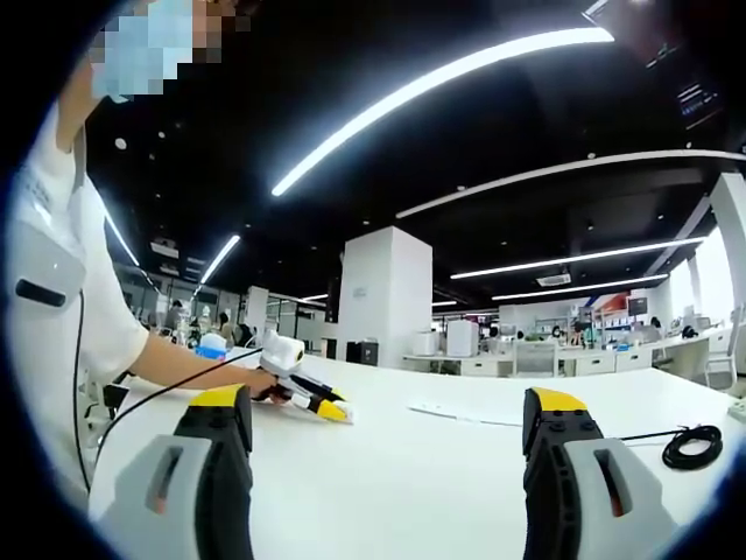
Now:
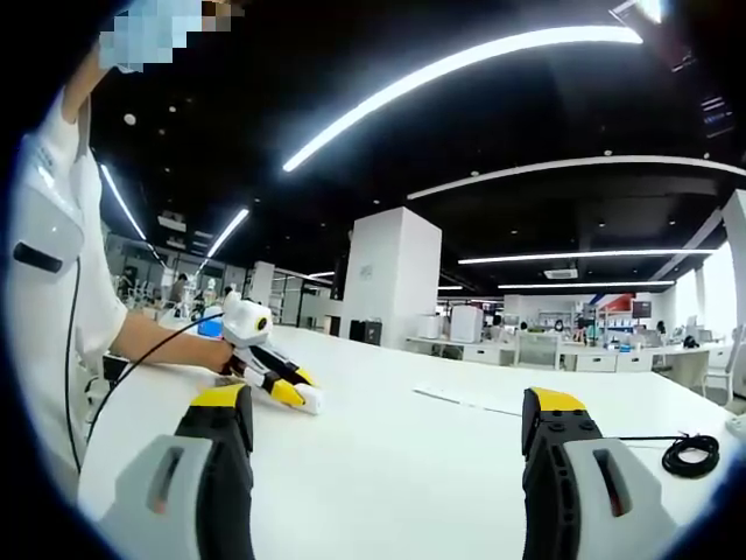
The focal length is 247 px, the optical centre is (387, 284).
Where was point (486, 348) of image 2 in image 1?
[484, 360]
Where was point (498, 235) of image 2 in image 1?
[488, 247]
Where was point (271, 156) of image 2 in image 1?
[260, 180]
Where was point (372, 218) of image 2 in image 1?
[363, 239]
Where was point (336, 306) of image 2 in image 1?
[331, 328]
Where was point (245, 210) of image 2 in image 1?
[236, 236]
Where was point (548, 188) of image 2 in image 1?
[535, 196]
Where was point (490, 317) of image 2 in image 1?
[486, 330]
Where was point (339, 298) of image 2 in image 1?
[334, 320]
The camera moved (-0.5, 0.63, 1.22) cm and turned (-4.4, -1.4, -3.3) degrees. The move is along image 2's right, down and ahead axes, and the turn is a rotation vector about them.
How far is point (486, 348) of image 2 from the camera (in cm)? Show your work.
Match in image 1: (484, 360)
Lens distortion: too large to triangulate
Estimated depth ≈ 227.9 cm
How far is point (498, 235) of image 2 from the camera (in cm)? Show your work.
Match in image 1: (488, 247)
Lens distortion: too large to triangulate
Estimated depth ≈ 412.4 cm
